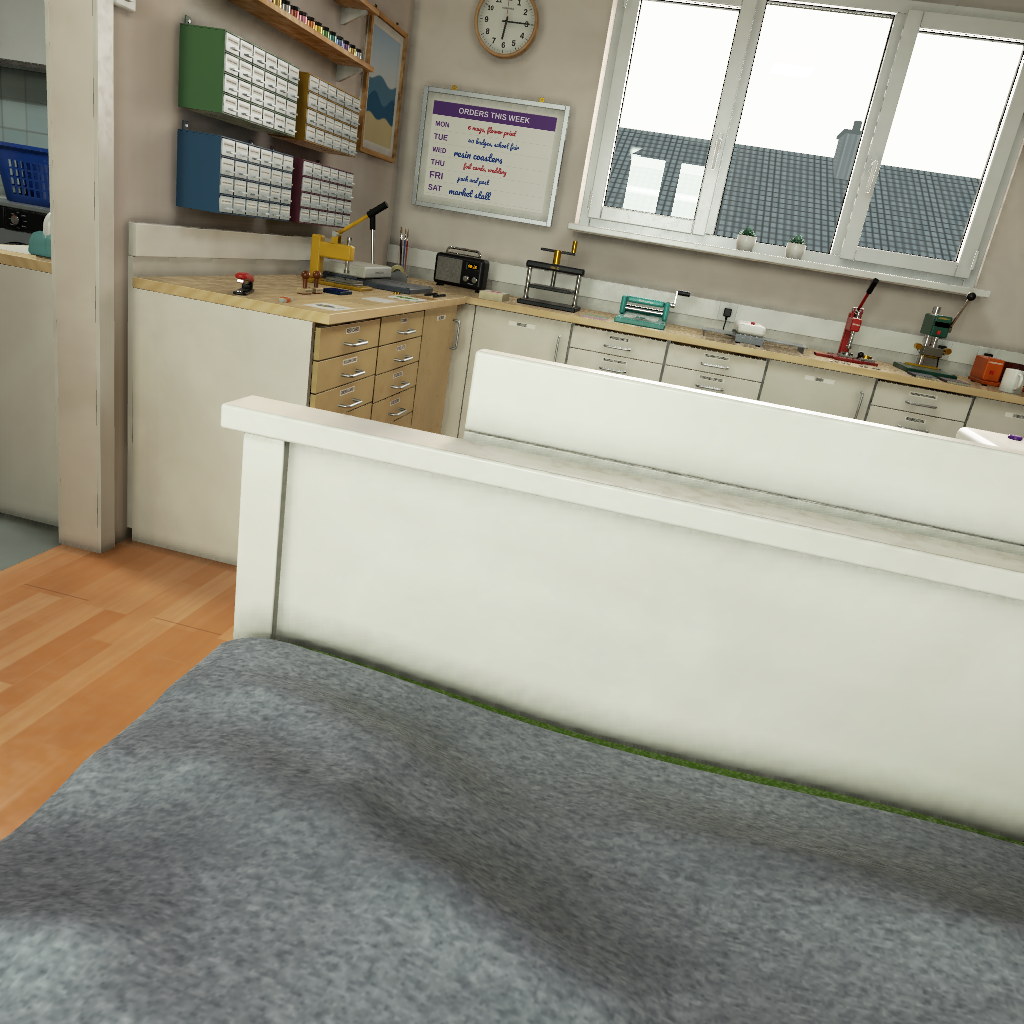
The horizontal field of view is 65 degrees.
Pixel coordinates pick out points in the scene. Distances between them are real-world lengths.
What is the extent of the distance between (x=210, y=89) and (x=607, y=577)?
2116mm

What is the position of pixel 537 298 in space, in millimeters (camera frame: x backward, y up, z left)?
(-4011, 1075, -128)

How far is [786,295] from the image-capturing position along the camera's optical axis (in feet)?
12.41

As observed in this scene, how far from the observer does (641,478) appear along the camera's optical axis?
0.85 metres

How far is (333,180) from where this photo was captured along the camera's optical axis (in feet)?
9.92

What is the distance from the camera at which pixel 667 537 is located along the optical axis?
822 mm

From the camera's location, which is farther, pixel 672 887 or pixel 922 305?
pixel 922 305

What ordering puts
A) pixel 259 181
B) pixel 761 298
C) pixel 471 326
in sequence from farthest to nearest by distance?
pixel 761 298
pixel 471 326
pixel 259 181

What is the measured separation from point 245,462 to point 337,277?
226.3 centimetres

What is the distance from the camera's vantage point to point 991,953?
606 millimetres

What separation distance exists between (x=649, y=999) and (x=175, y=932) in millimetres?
318

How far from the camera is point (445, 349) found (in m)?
3.42

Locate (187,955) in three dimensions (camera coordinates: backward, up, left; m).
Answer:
(-0.493, -0.275, 0.201)

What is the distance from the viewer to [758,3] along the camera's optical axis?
3409 mm

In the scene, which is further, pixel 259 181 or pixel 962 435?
pixel 259 181

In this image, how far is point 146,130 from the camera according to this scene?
85.90 inches

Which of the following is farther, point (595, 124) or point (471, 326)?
point (595, 124)

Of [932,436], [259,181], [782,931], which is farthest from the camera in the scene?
[259,181]

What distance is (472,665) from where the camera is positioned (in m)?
0.91

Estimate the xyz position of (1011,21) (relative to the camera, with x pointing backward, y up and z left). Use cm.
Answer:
(-322.9, 198.9, -202.5)

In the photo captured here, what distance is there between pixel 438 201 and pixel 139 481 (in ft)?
7.45

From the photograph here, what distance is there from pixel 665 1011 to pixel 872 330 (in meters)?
3.74

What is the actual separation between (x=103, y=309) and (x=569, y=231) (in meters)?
2.38
